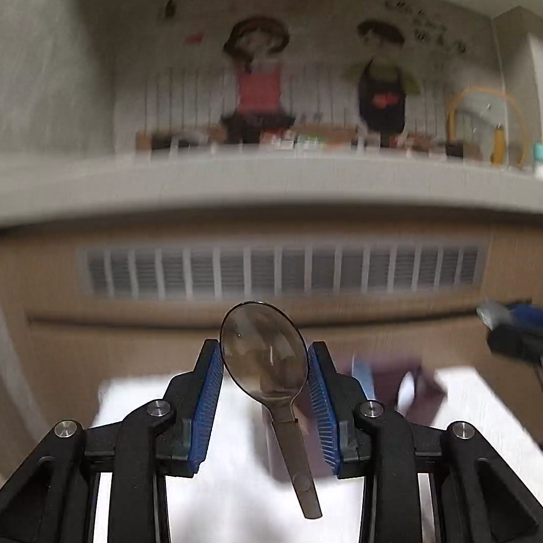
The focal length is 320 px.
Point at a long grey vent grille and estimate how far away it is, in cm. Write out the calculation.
Pixel: (405, 266)
Endpoints: (284, 244), (285, 295)
Span in the image = sqrt((285 - 284)^2 + (295 - 244)^2) = 51 px
Real span: about 6.5 cm
Depth = focal length * real span / span in the image = 320 * 6.5 / 51 = 40.8 cm
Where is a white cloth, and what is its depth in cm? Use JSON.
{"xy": [237, 524], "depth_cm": 23.2}
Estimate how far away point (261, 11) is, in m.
0.74
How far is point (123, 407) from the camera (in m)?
0.39
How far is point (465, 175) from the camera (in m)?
0.33
